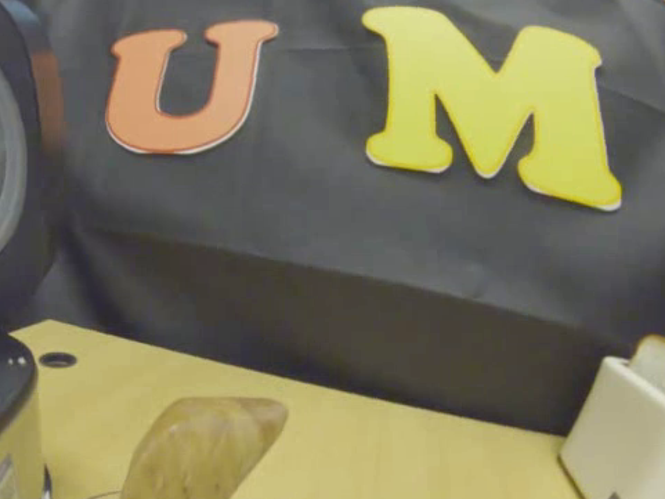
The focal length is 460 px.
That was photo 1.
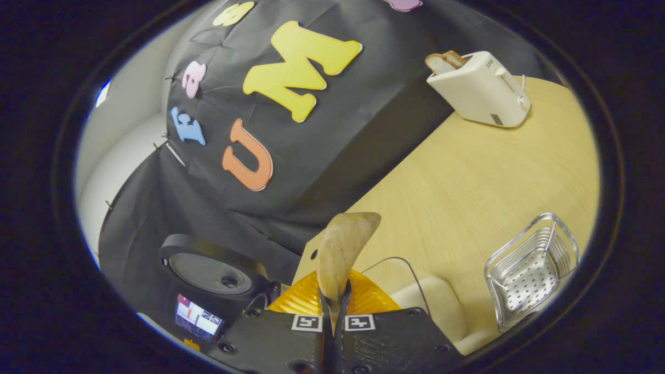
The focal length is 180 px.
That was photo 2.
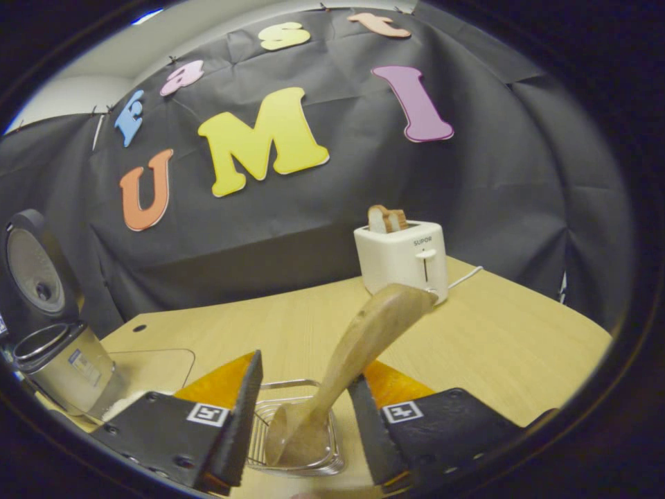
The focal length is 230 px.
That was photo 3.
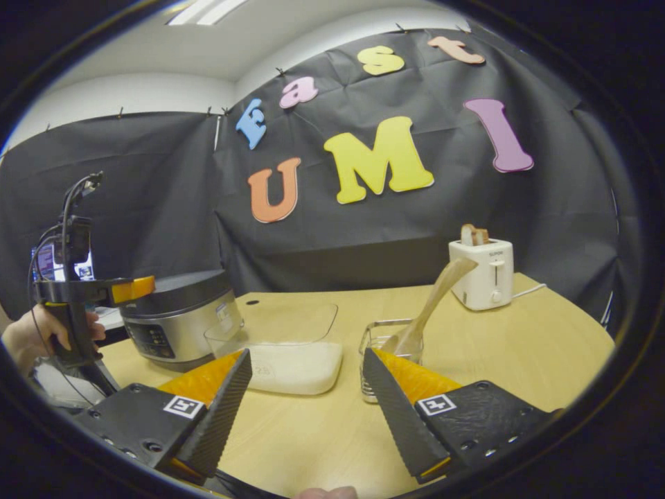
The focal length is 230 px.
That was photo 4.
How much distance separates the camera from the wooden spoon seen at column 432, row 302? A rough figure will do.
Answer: 238mm
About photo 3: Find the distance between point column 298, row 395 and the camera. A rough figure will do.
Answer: 235mm
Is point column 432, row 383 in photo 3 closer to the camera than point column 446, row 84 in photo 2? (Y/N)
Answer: Y
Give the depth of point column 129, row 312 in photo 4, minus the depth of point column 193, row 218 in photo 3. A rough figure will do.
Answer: -341mm
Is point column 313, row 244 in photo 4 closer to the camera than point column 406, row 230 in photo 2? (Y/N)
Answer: N
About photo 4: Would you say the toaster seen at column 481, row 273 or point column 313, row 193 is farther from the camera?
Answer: Point column 313, row 193
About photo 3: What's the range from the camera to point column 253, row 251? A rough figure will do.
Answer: 609mm
